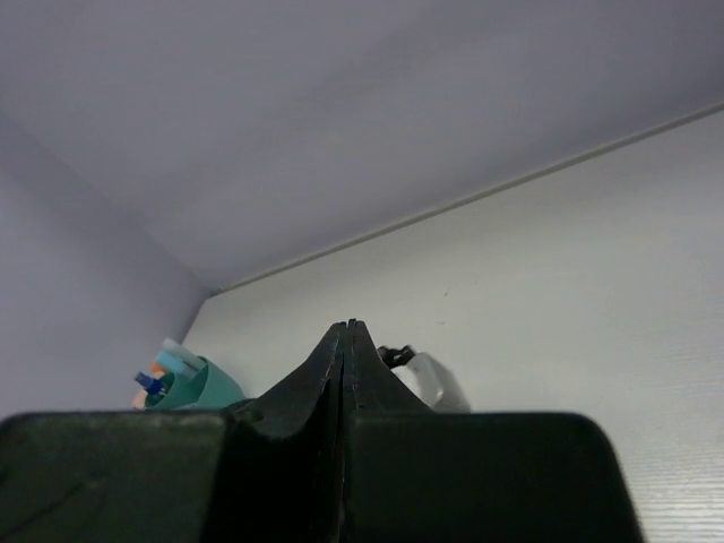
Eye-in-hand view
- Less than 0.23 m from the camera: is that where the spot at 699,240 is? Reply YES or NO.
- NO
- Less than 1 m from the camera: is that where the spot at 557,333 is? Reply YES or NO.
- YES
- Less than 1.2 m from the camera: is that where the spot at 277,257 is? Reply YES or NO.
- YES
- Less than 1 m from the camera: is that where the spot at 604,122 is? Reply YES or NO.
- YES
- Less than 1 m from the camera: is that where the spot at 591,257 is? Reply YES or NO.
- YES
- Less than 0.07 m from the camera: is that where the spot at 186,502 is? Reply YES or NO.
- YES
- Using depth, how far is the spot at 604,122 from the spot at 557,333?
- Around 0.348 m
